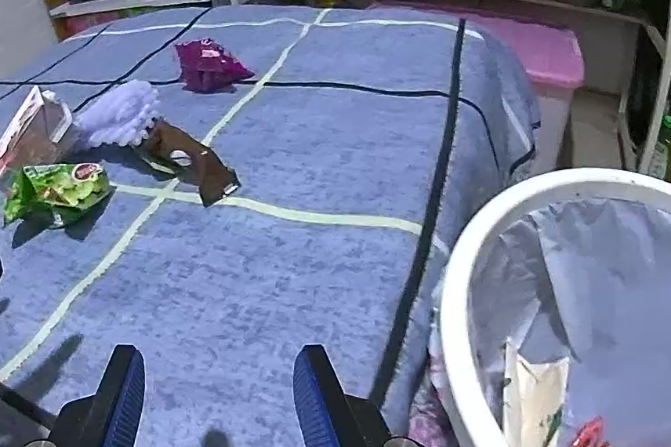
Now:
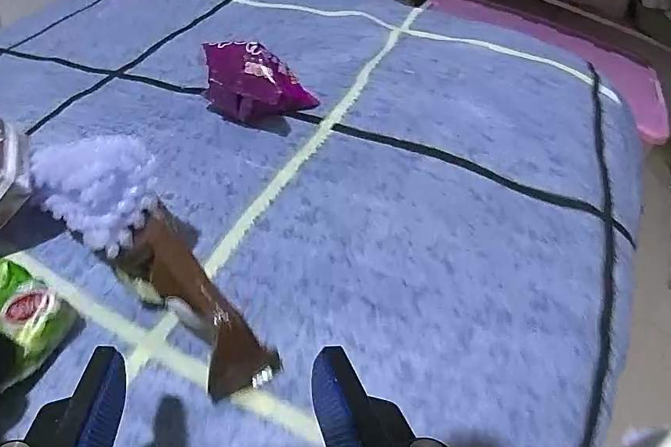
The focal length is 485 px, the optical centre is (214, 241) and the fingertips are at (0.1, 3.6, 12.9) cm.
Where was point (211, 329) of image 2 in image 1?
[199, 161]
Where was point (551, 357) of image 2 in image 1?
[403, 158]
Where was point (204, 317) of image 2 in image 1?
[194, 157]
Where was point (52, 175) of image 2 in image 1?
[93, 119]
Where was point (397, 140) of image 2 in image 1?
[304, 83]
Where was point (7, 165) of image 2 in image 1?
[66, 115]
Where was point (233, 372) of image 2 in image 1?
[212, 183]
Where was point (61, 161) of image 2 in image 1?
[100, 106]
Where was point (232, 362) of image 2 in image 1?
[210, 177]
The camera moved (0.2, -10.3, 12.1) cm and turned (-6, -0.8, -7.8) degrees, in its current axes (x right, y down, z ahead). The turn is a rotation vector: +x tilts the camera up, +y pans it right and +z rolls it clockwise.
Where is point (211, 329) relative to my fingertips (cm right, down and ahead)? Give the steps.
In image 1: (199, 161)
Lens distortion: small
Corrected for the turn = (199, 161) rotated by (6, 0.8, 7.8) degrees = (220, 107)
Parallax in y = 107 − 329 = -222 px
Pixels from centre = 107 − 241 = -134 px
Depth = (focal length × move down − pixels from centre × move ahead) / parallax = (485 × (-10.3) − (-134) × 12.1) / (-222) = (-4995.5 − (-1621.4)) / (-222) = -3374.1 / (-222) = 15.2 cm
Right of the camera = (x − centre x) × depth / focal length = (211 − 214) × 15.2 / 485 = -0.1 cm
Down from the camera = (y − centre y) × depth / focal length = (329 − 241) × 15.2 / 485 = 2.8 cm
Offset = (right, down, depth) − fingertips = (-0.1, 2.8, 15.2) − (0.1, 3.6, 12.9) = (-0.2, -0.8, 2.3) cm
Is that point where the fingertips would close? no
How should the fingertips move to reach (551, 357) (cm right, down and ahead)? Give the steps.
In image 1: (403, 158)
Lens distortion: too large to triangulate
Depth by eye ≈ 14.0 cm
Right of the camera ≈ 12.2 cm
Down from the camera ≈ 4.2 cm
Offset = (right, down, depth) − fingertips = (12.2, 4.2, 14.0) − (0.1, 3.6, 12.9) = (12.1, 0.6, 1.1) cm
Is that point where the fingertips would close? no
